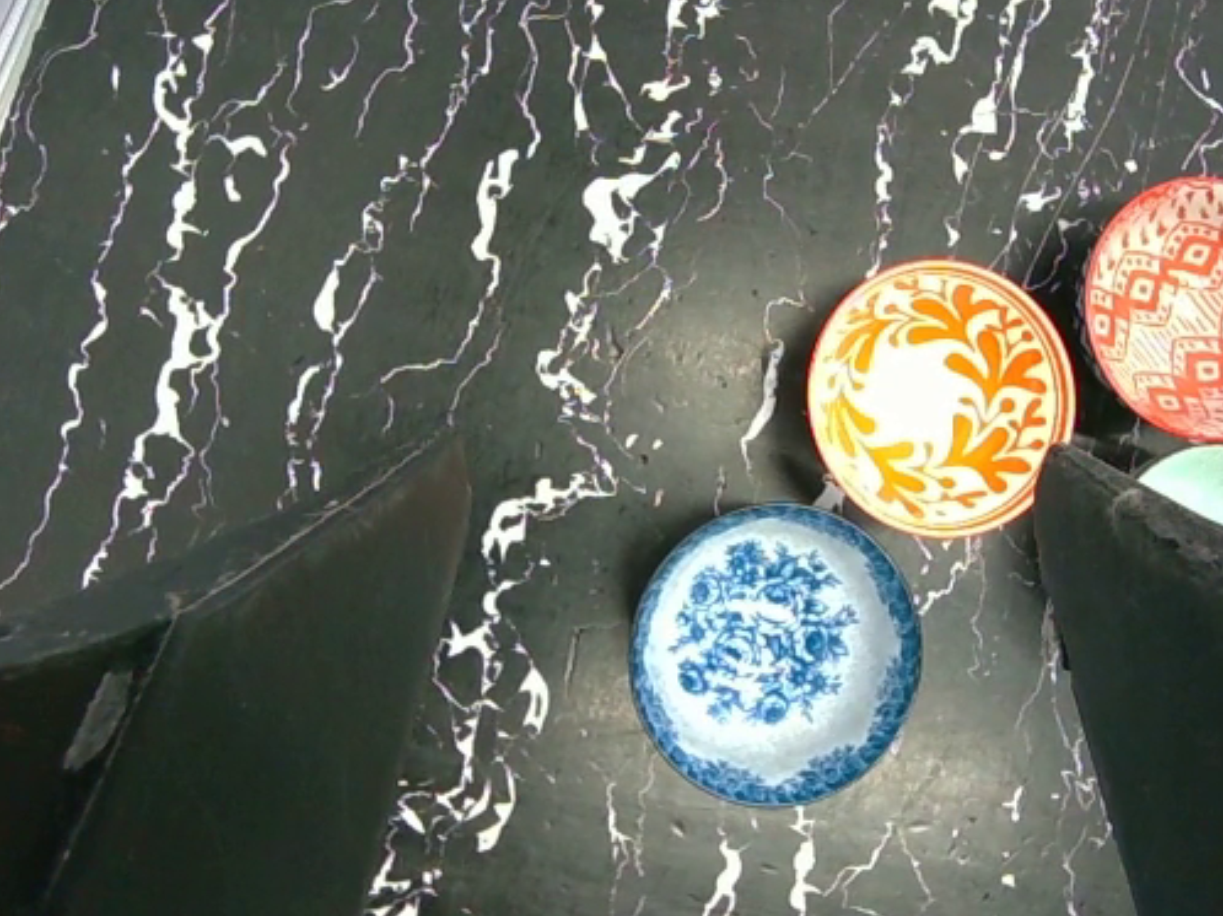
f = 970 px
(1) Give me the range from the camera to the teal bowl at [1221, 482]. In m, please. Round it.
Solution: 0.43 metres.
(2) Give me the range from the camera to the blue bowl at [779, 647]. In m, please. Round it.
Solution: 0.42 metres.
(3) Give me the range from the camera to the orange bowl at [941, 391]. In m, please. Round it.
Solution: 0.44 metres.
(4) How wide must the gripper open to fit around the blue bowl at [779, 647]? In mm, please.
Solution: 115 millimetres.
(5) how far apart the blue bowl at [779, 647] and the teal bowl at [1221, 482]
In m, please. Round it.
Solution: 0.21 metres.
